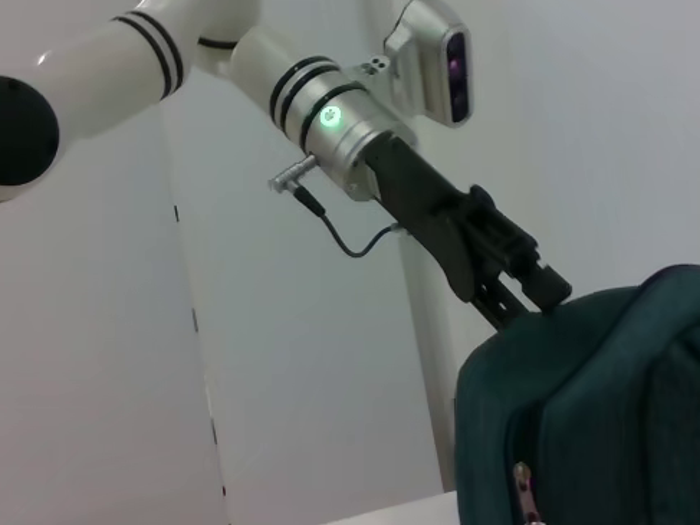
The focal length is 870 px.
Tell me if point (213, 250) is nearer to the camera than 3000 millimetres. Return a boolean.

True

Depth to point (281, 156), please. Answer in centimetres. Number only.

150.3

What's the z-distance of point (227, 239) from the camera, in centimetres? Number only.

152.0

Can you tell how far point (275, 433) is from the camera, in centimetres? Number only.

153.2

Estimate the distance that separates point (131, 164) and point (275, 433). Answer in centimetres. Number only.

52.9

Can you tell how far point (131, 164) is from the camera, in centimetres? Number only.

151.4

